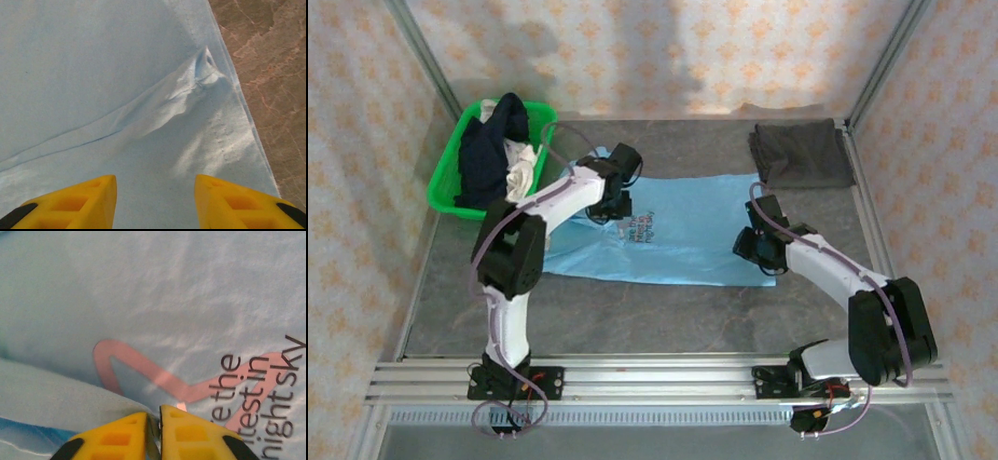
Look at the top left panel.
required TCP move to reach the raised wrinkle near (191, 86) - Right by 2 cm, up by 3 cm and forward by 6 cm.
